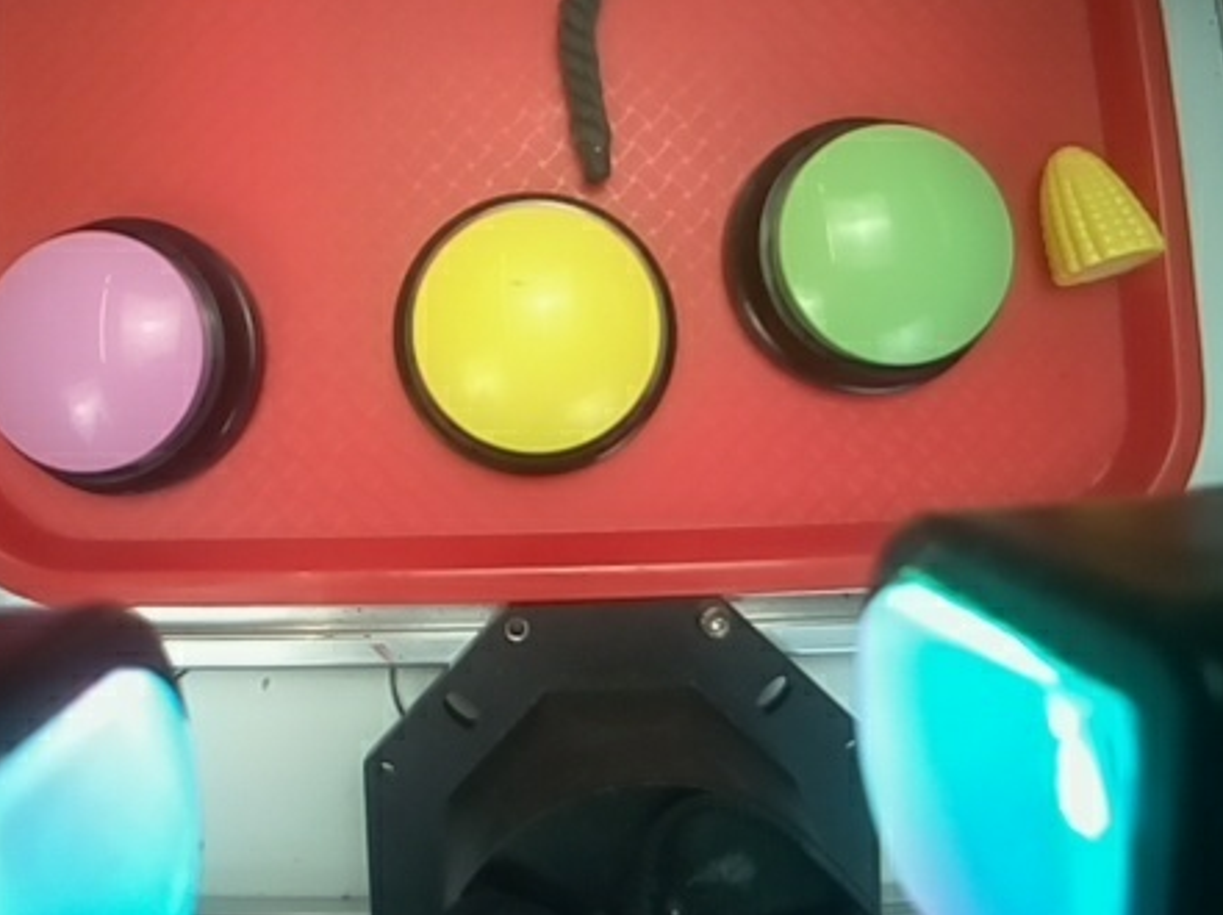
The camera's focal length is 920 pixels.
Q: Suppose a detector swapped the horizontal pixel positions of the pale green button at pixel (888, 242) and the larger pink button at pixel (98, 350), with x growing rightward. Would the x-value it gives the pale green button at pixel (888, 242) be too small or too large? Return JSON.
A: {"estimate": "too small"}
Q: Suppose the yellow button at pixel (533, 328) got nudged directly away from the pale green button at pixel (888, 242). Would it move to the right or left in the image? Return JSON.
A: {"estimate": "left"}
